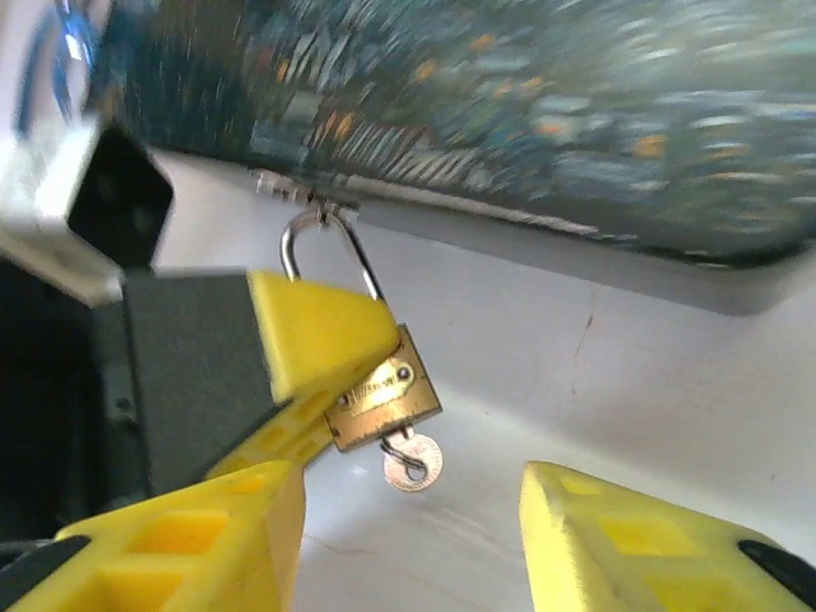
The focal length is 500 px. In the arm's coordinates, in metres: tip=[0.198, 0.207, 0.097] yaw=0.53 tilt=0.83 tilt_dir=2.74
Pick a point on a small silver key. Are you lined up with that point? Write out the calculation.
Small silver key: at (412, 464)
Spot straight below the gripper: (554, 445)
Error right in the picture ≈ -0.023 m
Error up in the picture ≈ -0.002 m
Picture right, in the arm's axes = (cos(yaw), sin(yaw)) = (cos(0.53), sin(0.53)) = (0.863, 0.506)
Picture up, in the arm's axes = (-sin(yaw), cos(yaw)) = (-0.506, 0.863)
Move = error right × picture right + error up × picture up = -0.023 × (0.863, 0.506) + (-0.002) × (-0.506, 0.863) = (-0.019, -0.013) m
New position = tip + move = (0.198, 0.207) + (-0.019, -0.013) = (0.179, 0.194) m
Distance to move = √((-0.019)² + (-0.013)²) = 0.023 m
Lined up (within 0.02 m)? 0.023 ≥ 0.02, so no
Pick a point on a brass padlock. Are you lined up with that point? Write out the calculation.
Brass padlock: at (395, 398)
Spot straight below the gripper: (554, 445)
Error right in the picture ≈ -0.022 m
Error up in the picture ≈ 0.016 m
Picture right, in the arm's axes = (cos(yaw), sin(yaw)) = (cos(0.53), sin(0.53)) = (0.863, 0.506)
Picture up, in the arm's axes = (-sin(yaw), cos(yaw)) = (-0.506, 0.863)
Move = error right × picture right + error up × picture up = -0.022 × (0.863, 0.506) + 0.016 × (-0.506, 0.863) = (-0.027, 0.003) m
New position = tip + move = (0.198, 0.207) + (-0.027, 0.003) = (0.171, 0.210) m
Distance to move = √((-0.027)² + 0.003²) = 0.027 m
Lined up (within 0.02 m)? 0.027 ≥ 0.02, so no
